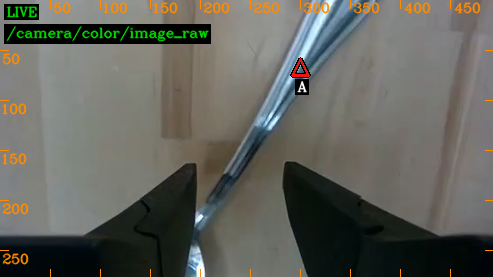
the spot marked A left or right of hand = Right
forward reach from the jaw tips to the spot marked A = 0.5 in
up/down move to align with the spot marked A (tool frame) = Up 1.5 in
